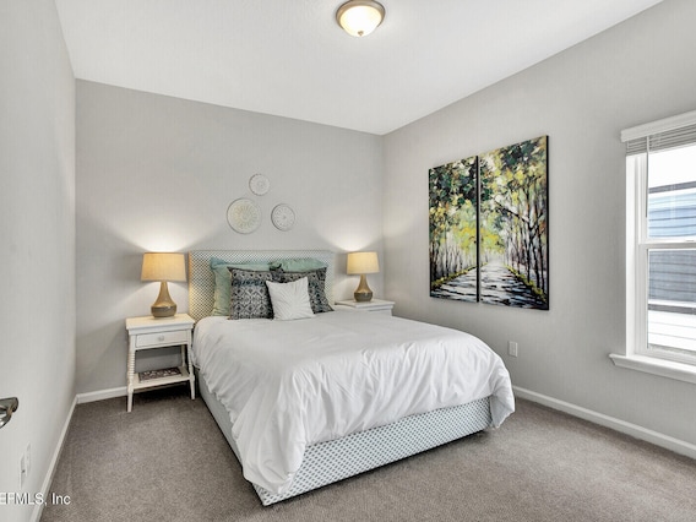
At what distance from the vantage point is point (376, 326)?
2.87 m

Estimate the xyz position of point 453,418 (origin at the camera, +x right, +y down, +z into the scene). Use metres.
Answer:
(0.66, 0.99, 2.42)

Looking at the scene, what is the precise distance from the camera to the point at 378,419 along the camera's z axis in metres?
2.06

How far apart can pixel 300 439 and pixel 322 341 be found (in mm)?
735

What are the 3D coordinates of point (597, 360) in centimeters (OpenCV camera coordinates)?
(178, 71, 282)

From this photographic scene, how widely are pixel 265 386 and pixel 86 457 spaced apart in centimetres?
134

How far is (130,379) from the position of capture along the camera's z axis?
9.59 ft

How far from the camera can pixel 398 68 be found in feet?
10.4

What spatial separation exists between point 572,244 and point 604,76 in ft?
3.88

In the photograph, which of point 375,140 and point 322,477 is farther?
point 375,140

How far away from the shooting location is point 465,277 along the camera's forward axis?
12.4ft

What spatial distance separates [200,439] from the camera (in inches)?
98.3

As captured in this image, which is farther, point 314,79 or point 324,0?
point 314,79

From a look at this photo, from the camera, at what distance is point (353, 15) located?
2.36m

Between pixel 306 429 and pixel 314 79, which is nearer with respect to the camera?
pixel 306 429

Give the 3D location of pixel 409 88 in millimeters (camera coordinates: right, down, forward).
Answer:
(566, -1589, 3554)

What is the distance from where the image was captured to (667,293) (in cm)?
254

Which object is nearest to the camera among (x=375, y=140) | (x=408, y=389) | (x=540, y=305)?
(x=408, y=389)

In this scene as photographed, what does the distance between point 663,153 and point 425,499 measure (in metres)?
2.55

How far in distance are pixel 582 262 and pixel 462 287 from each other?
1124mm

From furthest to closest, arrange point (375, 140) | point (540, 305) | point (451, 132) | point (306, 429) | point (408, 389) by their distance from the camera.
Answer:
point (375, 140) > point (451, 132) > point (540, 305) > point (408, 389) > point (306, 429)

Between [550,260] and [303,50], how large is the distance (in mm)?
2497

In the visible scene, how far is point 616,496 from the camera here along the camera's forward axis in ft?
6.48
